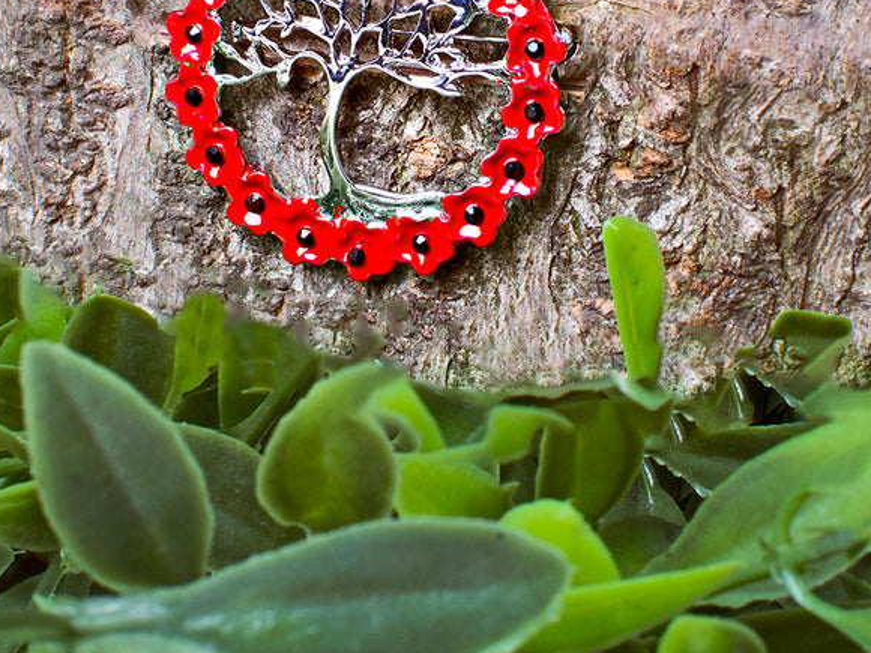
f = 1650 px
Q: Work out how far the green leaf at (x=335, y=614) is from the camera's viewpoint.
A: about 15.5 cm
